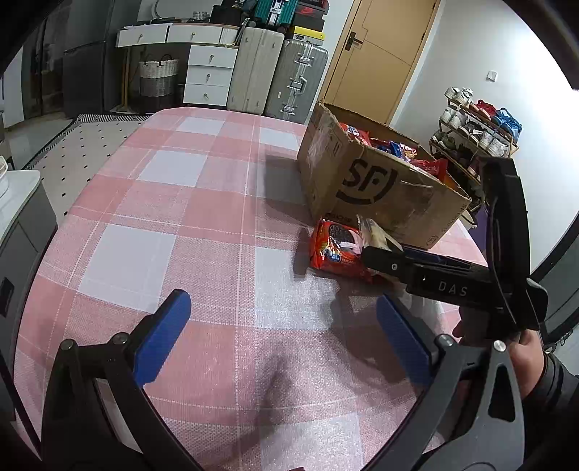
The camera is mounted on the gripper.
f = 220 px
**0.12 m — is the spot at pixel x=313, y=131 closer than that to the camera?**
no

**Estimate how far from the lens the spot at pixel x=386, y=376 is. (Unit: metres)**
0.16 m

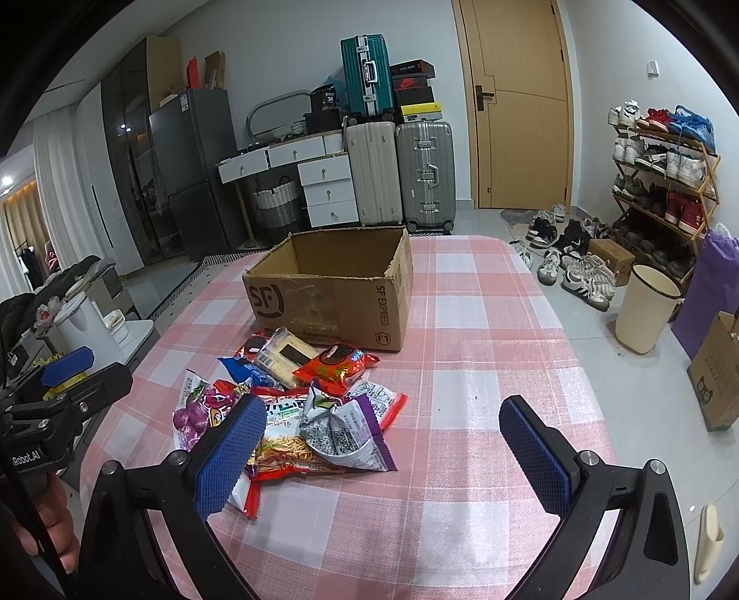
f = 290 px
**1 m — is the spot at pixel x=255, y=138 closer than that to the camera?**
no

**Estimate how far from the lens the spot at pixel x=334, y=93 is. (Unit: metres)**
1.49 m

